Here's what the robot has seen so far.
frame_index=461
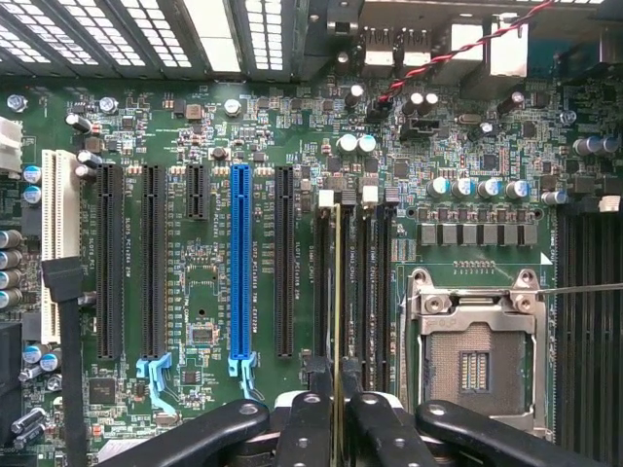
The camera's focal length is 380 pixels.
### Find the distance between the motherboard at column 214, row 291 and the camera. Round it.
19 centimeters

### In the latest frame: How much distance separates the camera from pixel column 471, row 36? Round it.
17 centimeters

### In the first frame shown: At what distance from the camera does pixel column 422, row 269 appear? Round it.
19 centimeters

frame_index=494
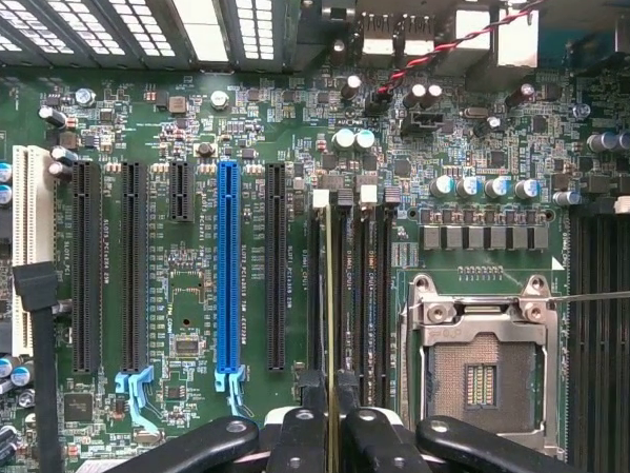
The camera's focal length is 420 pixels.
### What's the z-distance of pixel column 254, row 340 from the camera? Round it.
19 centimeters

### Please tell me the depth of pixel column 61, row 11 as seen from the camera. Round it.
14 centimeters

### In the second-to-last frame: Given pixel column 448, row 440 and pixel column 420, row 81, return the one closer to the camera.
pixel column 448, row 440

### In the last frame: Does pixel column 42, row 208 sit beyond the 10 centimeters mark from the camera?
yes

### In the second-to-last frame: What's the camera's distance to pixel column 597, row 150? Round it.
19 centimeters

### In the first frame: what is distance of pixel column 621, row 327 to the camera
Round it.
20 centimeters

